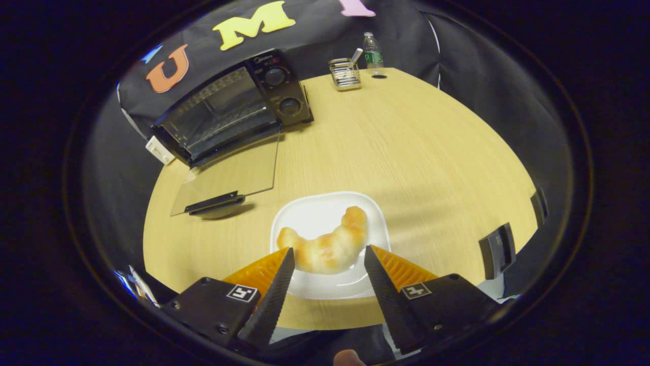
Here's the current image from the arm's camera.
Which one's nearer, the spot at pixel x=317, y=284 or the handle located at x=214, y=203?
The spot at pixel x=317, y=284.
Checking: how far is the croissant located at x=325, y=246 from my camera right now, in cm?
14.8 cm.
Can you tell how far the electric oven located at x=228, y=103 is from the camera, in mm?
373 mm.
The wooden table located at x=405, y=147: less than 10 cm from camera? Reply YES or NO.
NO.
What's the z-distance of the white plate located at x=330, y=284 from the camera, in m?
0.144 m.
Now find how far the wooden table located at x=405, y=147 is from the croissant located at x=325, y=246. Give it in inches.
7.8 in.
